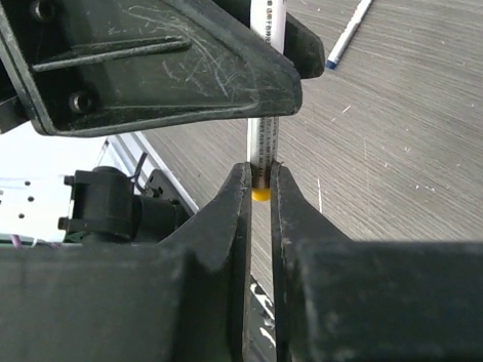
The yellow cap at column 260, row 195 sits 1.1 cm from the gripper's fingertips.
